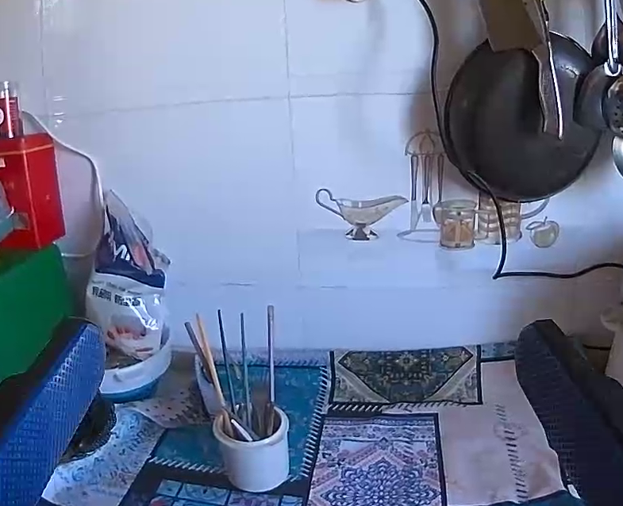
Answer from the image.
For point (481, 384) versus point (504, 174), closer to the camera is point (504, 174).
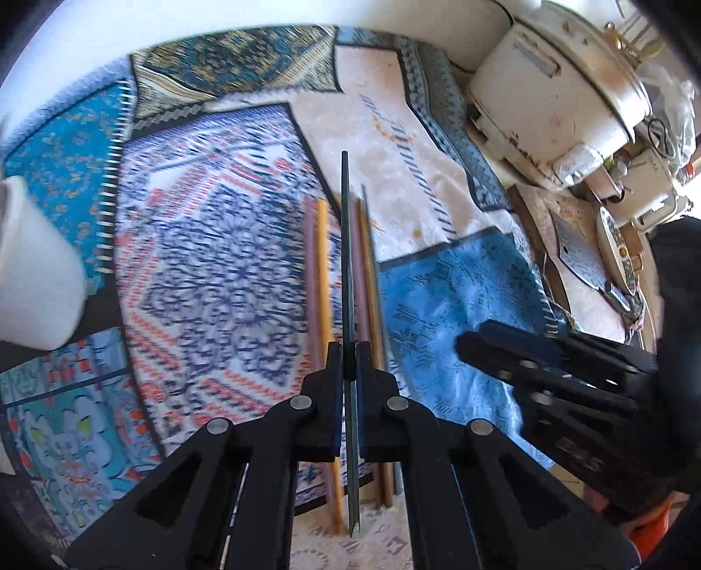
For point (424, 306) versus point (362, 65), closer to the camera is point (424, 306).
